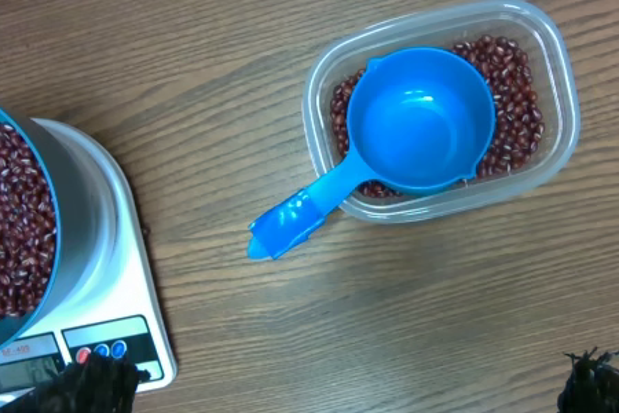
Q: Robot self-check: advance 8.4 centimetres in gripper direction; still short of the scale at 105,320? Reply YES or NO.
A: YES.
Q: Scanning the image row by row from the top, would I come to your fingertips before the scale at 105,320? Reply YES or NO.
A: NO.
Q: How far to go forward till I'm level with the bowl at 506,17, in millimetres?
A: 218 millimetres or so.
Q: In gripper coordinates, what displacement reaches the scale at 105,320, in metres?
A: Go 0.187 metres to the left, 0.136 metres down and 0.200 metres forward.
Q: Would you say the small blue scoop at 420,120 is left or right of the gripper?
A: The answer is right.
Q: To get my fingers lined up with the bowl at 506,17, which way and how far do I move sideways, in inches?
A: 3.6 inches to the right, roughly.
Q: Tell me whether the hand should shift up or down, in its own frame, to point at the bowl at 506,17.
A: In gripper coordinates, pointing straight at the bowl at 506,17 requires the gripper to move up.
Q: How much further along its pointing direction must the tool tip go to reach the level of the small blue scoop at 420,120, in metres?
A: 0.238 metres more.
